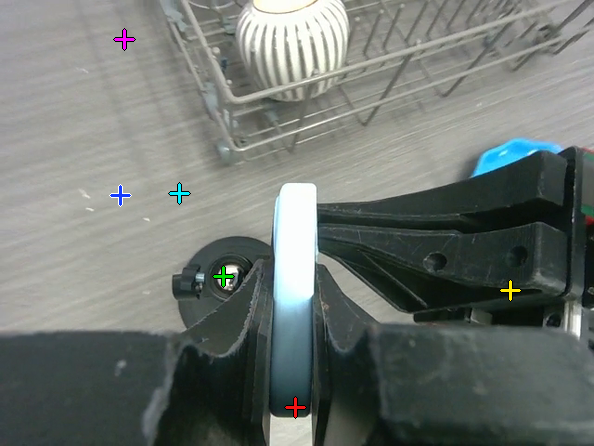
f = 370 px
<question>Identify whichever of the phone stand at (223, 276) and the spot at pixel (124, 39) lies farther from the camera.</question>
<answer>the spot at pixel (124, 39)</answer>
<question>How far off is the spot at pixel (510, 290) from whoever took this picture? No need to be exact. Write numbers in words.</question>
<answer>thirteen centimetres</answer>
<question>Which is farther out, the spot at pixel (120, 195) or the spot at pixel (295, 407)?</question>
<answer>the spot at pixel (120, 195)</answer>
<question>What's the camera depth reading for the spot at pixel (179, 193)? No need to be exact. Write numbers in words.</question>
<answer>thirty-seven centimetres</answer>
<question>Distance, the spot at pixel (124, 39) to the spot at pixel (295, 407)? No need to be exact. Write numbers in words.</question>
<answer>forty-five centimetres</answer>
